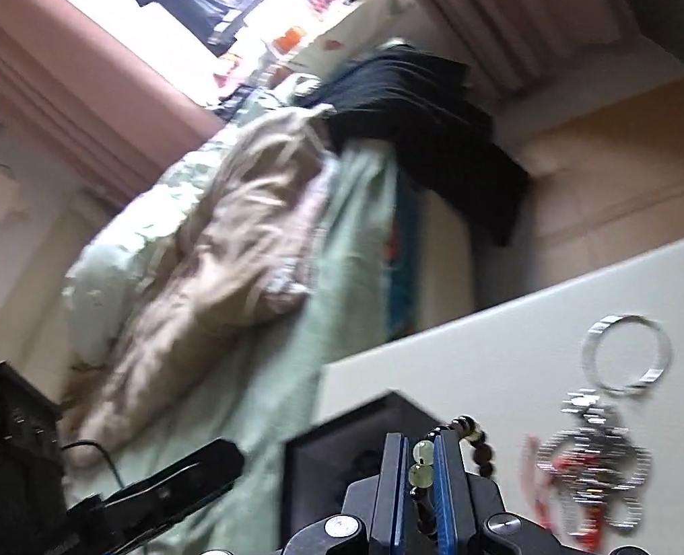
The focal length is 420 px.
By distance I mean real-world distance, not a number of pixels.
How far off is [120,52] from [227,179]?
1.371 m

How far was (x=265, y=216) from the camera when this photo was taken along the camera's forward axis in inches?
26.82

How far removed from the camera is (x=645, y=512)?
13.5cm

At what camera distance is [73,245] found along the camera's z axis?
2.124m

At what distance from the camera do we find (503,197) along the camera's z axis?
0.979m

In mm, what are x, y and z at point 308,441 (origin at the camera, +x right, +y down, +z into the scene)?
(-26, 113, 274)

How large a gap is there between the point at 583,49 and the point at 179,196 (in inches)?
63.15

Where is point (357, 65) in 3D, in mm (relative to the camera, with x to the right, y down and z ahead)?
(20, -653, 1158)

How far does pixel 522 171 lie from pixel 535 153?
157 millimetres

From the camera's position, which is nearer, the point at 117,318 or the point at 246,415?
the point at 246,415

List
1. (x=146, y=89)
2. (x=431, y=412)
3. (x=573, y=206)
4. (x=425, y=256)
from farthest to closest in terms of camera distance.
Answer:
(x=146, y=89)
(x=573, y=206)
(x=425, y=256)
(x=431, y=412)

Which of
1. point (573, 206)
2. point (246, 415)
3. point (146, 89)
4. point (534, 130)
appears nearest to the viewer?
point (246, 415)

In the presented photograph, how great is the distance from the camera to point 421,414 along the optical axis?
9.43 inches

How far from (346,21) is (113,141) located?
130.2 centimetres

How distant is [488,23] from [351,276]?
4.046 feet

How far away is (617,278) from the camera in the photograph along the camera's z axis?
226mm

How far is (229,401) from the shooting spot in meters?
0.499

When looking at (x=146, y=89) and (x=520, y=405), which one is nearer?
(x=520, y=405)

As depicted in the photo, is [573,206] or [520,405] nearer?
[520,405]

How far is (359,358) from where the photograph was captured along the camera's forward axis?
36.9 cm

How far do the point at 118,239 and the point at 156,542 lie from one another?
108.9 centimetres

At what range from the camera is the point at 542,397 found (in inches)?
8.66

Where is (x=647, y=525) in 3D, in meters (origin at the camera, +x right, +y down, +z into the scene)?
(0.141, 0.115, 0.130)
